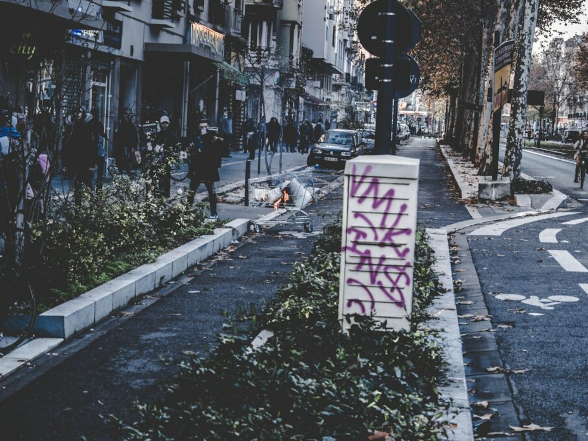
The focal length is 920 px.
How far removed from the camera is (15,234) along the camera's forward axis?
8042 mm

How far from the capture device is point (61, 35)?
31.5ft

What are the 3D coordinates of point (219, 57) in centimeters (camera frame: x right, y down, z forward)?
(-286, -622, 3512)

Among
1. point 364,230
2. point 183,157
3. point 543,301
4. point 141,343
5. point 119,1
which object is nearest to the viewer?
point 364,230

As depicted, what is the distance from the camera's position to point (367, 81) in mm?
7465

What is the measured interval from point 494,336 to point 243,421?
12.9 ft

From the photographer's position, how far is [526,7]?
23051 millimetres

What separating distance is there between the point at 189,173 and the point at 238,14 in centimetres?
2829

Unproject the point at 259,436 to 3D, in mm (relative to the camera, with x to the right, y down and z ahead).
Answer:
(-151, 950, 4048)

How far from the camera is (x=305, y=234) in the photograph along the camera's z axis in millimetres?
14952

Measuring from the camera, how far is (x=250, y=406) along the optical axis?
434cm

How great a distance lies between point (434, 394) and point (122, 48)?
24.6 metres

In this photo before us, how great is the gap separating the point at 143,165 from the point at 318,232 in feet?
10.4

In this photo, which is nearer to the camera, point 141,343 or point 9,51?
point 141,343

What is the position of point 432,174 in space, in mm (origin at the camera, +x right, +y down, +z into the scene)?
(5072, -1675, 33526)

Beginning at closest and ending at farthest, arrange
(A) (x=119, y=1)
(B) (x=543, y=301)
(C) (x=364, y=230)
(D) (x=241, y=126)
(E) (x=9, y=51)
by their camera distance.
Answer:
(C) (x=364, y=230)
(B) (x=543, y=301)
(E) (x=9, y=51)
(A) (x=119, y=1)
(D) (x=241, y=126)

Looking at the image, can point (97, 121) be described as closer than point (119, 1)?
Yes

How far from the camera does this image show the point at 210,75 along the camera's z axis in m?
39.7

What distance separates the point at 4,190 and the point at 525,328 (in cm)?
460

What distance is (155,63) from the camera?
1279 inches

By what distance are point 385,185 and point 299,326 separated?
1.23 m

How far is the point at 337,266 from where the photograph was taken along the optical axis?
340 inches

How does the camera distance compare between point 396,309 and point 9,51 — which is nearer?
point 396,309
